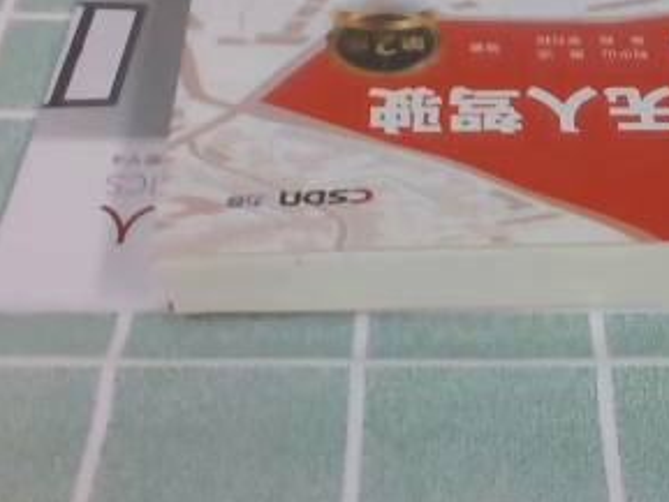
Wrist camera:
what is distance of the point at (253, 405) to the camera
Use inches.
11 in

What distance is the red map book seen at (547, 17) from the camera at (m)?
0.34 m

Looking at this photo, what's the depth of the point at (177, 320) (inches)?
12 in

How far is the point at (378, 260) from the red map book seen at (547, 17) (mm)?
89 mm

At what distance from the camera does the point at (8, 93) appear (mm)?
372 mm

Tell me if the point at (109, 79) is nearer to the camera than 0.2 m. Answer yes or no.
no

